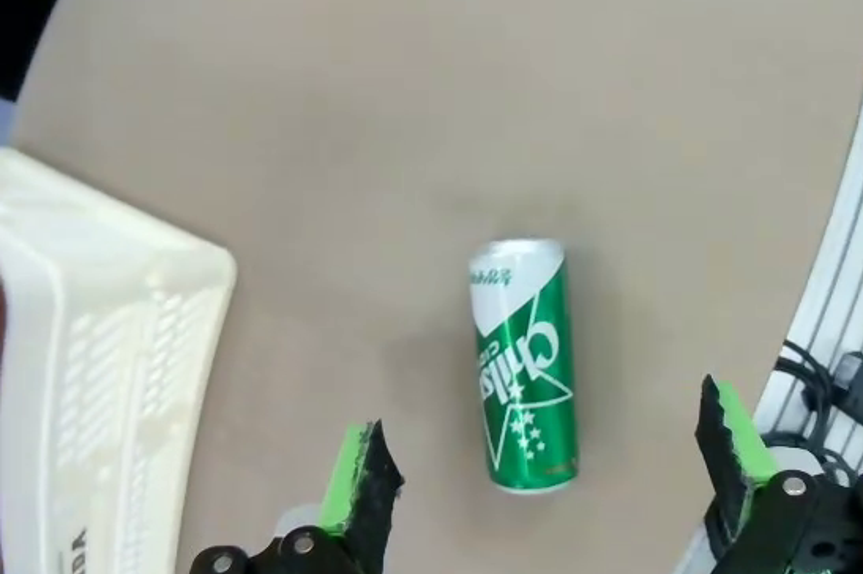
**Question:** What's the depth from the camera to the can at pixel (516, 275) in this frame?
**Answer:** 29.0 centimeters from the camera.

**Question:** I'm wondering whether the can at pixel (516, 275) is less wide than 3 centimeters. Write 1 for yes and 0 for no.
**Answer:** 0

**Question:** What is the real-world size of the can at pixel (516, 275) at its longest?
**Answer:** Somewhere around 13.7 centimeters.

